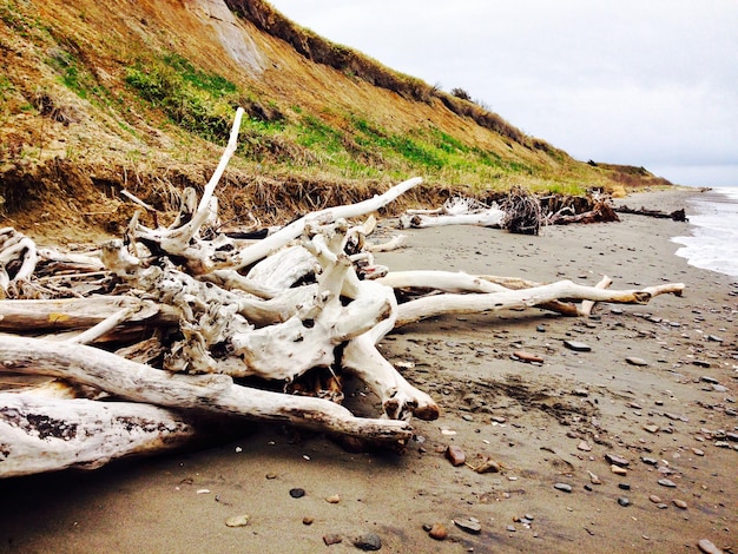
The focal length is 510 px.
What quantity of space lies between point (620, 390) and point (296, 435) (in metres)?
2.31

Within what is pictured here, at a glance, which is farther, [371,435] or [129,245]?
[129,245]

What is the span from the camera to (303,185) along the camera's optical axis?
32.6 feet

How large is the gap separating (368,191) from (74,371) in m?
9.57

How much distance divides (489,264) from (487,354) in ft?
10.9

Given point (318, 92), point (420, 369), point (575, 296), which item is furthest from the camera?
point (318, 92)

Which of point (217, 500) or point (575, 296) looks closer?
point (217, 500)

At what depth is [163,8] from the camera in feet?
58.0

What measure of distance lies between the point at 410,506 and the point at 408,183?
13.1ft

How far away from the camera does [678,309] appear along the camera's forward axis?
229 inches

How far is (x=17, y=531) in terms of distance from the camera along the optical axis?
1739mm

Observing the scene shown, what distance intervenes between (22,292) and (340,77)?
2479 cm

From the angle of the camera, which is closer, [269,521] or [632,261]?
[269,521]

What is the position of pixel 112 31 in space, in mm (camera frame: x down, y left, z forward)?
(-6642, 6929, 13867)

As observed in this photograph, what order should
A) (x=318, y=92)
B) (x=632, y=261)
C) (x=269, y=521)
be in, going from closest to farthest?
(x=269, y=521)
(x=632, y=261)
(x=318, y=92)

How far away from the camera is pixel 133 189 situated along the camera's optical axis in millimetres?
7301

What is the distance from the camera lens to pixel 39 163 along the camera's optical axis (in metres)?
6.39

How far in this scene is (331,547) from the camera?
1.85 metres

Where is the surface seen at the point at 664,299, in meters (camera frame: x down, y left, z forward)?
(0.28, -3.55, 6.17)

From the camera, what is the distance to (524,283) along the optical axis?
5.48 metres

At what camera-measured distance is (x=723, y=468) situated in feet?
8.75

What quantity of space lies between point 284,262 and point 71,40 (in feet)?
34.1

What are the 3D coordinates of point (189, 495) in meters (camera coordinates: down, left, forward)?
(0.87, 0.72, 2.04)
